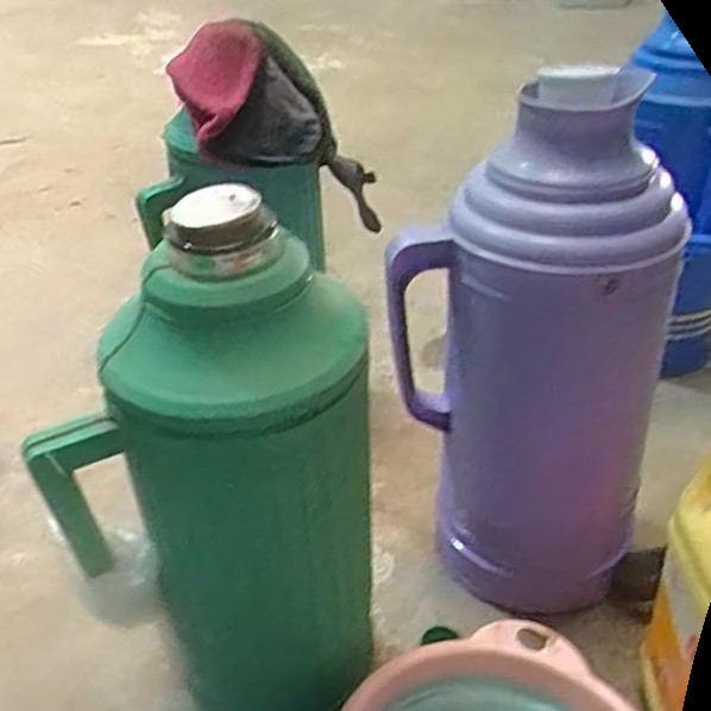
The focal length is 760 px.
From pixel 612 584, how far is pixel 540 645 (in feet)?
0.41

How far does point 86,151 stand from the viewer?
1447 millimetres

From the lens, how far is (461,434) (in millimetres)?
550

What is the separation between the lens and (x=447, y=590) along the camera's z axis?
1.936ft

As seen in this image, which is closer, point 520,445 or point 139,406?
point 139,406

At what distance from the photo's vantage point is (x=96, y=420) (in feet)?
1.16

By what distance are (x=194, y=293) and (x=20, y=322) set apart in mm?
764

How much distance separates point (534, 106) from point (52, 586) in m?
0.49

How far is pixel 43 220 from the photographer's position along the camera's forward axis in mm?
1203

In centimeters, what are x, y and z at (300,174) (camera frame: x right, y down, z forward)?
(-4.4, -14.5, 60.7)

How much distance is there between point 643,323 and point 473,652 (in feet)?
0.74

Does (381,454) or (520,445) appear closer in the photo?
(520,445)

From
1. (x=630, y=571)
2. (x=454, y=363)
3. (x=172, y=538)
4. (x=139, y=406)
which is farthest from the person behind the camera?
(x=630, y=571)

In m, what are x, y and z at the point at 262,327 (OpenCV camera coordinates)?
(-0.039, -0.012, 0.319)

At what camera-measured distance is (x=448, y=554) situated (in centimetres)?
59.9

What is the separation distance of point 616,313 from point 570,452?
0.13 metres

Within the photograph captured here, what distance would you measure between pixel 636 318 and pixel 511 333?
2.91 inches

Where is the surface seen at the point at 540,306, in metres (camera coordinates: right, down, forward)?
(0.110, -0.029, 0.449)

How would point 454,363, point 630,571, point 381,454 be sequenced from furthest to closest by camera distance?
point 381,454
point 630,571
point 454,363

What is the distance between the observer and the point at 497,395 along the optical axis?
1.704 feet

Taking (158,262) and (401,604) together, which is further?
(401,604)

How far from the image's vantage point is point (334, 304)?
0.35m

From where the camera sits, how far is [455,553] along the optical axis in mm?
594
